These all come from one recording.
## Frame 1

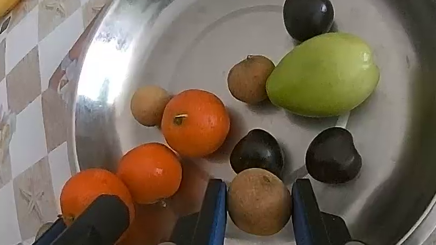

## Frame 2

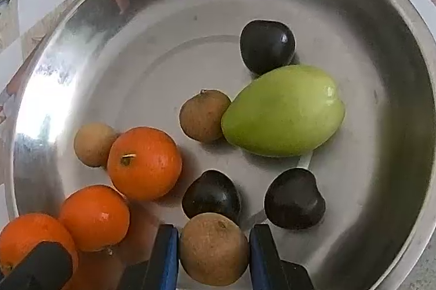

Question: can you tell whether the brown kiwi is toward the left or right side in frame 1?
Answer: left

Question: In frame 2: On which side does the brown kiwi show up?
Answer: left

